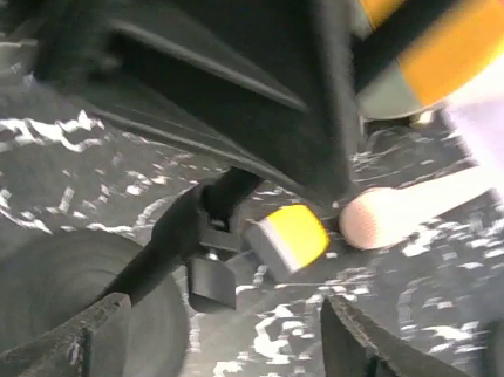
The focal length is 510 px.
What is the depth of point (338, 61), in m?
0.109
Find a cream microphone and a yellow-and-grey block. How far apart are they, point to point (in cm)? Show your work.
Cream microphone: at (382, 217), depth ≈ 39.2 cm
Yellow-and-grey block: at (285, 239), depth ≈ 35.4 cm
Gap across the image ≈ 8.0 cm
Depth gap = 39.2 − 35.4 = 3.8 cm
Distance = √(gap across the image² + depth gap²) = √(8.0² + 3.8²) = 8.9 cm
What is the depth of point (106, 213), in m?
0.315
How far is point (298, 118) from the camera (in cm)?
12.4
